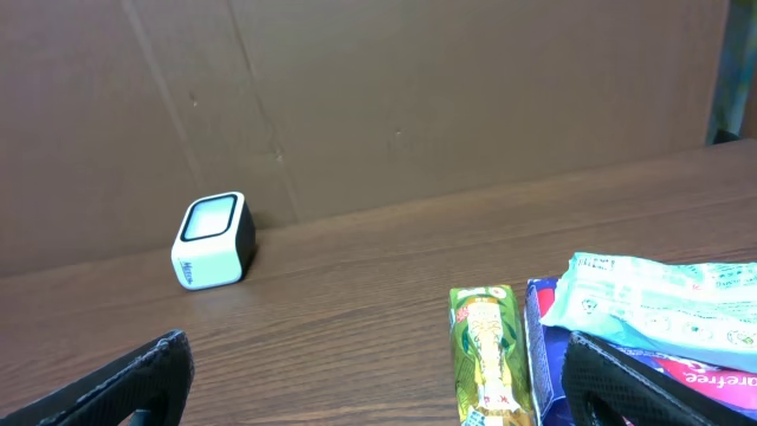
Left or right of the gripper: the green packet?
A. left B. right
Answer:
B
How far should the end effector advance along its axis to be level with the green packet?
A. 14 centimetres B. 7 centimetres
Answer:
A
